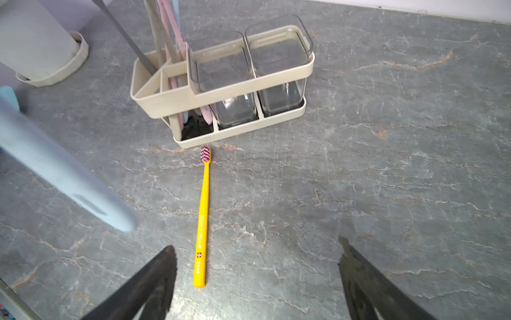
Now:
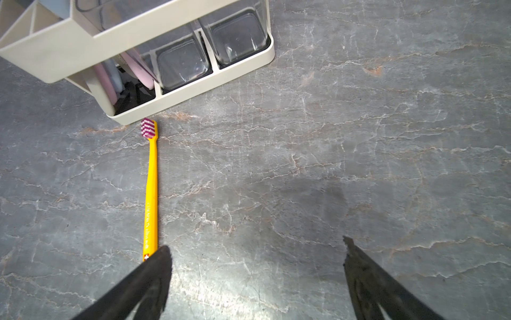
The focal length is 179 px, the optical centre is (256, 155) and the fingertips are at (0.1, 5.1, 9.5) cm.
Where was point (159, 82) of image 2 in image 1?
[217, 121]
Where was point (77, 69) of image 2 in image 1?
[176, 112]
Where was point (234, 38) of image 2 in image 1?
[277, 96]
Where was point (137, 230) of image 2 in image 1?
[190, 233]
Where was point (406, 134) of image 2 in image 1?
[402, 185]
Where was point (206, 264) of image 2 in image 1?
[244, 266]
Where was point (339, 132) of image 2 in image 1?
[352, 177]
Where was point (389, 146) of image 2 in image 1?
[389, 192]
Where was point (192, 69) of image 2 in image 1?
[243, 114]
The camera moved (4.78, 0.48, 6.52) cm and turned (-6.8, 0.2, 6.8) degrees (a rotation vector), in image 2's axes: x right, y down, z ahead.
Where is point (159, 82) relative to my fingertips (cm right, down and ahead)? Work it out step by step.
Match in image 1: (217, 121)
Lens distortion: small
Corrected for the turn = (217, 121) rotated by (6.8, -0.2, -6.8) degrees = (210, 104)
Shift in x = 210 - 159 = 51 px
Pixels from centre = 210 - 256 = -46 px
Depth = (focal length · move right - pixels from centre · move ahead) / shift = (179 · 4.78 - (-46) · 6.52) / 51 = (855.62 - (-299.92)) / 51 = 1155.54 / 51 = 22.7 cm
Right of the camera ≈ -12.4 cm
Down from the camera ≈ -8.6 cm
From the fingertips = (right, down, depth) - fingertips = (-12.4, -8.6, 22.7) - (0.1, 5.1, 9.5) = (-12.5, -13.7, 13.2) cm
Between the fingers? no
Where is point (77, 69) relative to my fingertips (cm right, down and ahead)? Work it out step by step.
Match in image 1: (176, 112)
Lens distortion: small
Corrected for the turn = (176, 112) rotated by (6.8, -0.2, -6.8) degrees = (167, 99)
Shift in x = 167 - 77 = 90 px
Pixels from centre = 167 - 256 = -89 px
Depth = (focal length · move right - pixels from centre · move ahead) / shift = (179 · 4.78 - (-89) · 6.52) / 90 = (855.62 - (-580.28)) / 90 = 1435.9 / 90 = 16.0 cm
Right of the camera ≈ -16.1 cm
Down from the camera ≈ -7.2 cm
From the fingertips = (right, down, depth) - fingertips = (-16.1, -7.2, 16.0) - (0.1, 5.1, 9.5) = (-16.2, -12.3, 6.5) cm
Between the fingers? no
